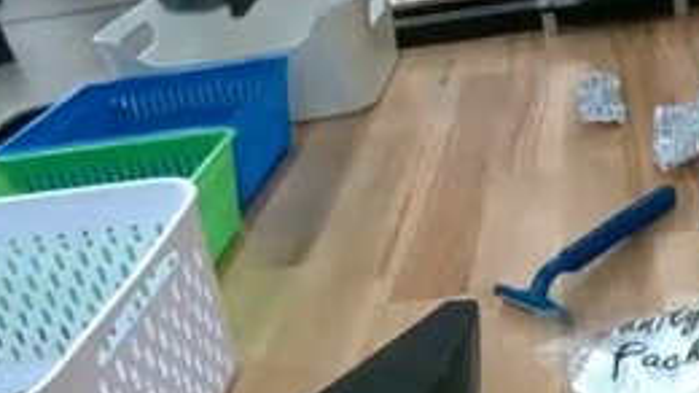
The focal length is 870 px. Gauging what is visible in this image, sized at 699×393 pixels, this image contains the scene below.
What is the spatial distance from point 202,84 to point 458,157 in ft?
0.72

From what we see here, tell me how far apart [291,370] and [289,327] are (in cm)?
3.0

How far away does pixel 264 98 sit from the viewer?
0.54 metres

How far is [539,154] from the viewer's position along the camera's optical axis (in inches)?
17.97

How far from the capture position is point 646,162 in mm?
420

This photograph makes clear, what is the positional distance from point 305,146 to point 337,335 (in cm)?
20.0

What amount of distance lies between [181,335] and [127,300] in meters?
0.05

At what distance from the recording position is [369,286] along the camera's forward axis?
38.9cm

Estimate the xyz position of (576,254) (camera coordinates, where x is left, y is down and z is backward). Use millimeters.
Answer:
(-94, 24, -350)

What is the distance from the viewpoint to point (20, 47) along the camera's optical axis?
3974 mm

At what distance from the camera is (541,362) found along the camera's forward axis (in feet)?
1.03

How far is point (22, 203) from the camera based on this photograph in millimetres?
398

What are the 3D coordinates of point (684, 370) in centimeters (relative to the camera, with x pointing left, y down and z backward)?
(-10.7, 5.6, -26.6)

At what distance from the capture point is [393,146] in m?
0.51

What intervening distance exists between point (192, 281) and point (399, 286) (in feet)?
0.28

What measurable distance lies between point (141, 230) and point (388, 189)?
0.434 feet

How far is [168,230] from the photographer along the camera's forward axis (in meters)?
0.35

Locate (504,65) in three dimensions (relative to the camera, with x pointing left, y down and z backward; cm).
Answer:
(-10.4, -8.8, -57.9)
